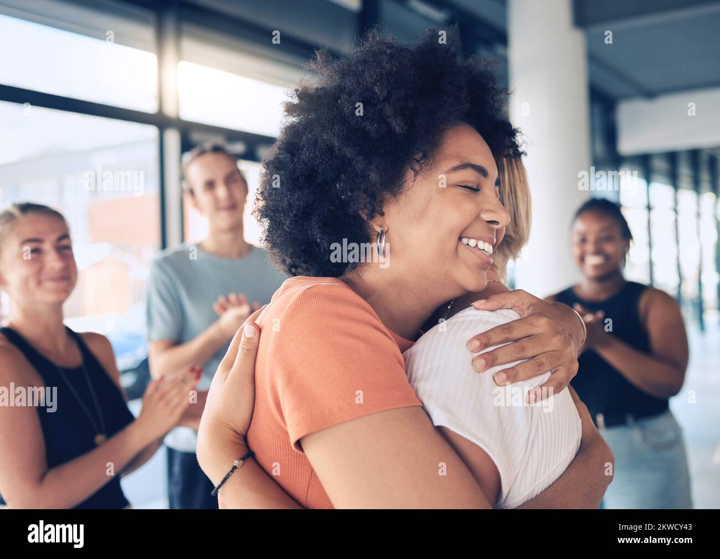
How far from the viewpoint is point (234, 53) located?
12.6 ft

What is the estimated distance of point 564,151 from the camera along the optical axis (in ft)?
15.5

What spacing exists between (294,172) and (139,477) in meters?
3.64

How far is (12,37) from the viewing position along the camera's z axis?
274 cm

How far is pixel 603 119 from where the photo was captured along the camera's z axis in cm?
905

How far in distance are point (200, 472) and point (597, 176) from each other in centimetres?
718

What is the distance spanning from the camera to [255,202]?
1.27 m

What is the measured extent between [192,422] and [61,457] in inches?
17.3

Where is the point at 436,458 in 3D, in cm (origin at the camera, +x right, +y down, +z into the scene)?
(9, 21, 72)

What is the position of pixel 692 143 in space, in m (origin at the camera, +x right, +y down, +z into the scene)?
(4.81, -1.97, 8.66)

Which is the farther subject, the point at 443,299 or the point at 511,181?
the point at 511,181

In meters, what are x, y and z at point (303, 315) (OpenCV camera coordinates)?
(-0.07, 0.05, 0.78)

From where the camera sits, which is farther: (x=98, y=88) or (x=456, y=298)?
(x=98, y=88)

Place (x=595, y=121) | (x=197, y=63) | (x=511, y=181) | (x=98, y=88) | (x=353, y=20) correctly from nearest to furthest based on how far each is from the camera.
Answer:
(x=511, y=181), (x=98, y=88), (x=197, y=63), (x=353, y=20), (x=595, y=121)

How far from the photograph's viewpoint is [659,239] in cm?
1054

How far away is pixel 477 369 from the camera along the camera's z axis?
79 centimetres

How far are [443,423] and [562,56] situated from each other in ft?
15.1

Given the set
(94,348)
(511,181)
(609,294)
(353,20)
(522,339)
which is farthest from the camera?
(353,20)

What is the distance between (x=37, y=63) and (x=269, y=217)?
2.29 metres

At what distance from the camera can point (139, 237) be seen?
3510 millimetres

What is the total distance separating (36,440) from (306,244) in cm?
93

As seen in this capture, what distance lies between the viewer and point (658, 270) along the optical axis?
10.5 m

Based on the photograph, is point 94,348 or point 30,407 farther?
point 94,348
